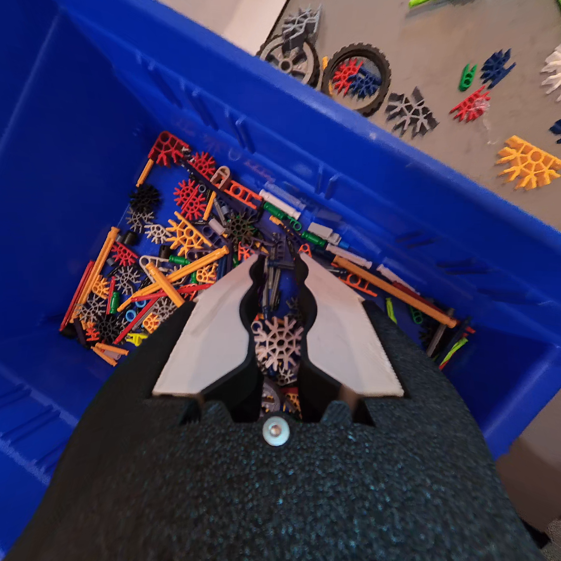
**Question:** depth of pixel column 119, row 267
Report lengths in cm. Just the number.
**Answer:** 18.7

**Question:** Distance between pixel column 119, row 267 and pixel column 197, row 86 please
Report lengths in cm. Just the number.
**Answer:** 14.8

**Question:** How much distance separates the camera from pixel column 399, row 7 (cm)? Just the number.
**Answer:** 15.7

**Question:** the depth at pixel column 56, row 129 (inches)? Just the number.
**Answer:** 4.9

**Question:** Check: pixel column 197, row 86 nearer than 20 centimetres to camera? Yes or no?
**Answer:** Yes.

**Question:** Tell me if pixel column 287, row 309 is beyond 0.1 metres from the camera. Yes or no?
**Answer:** Yes.

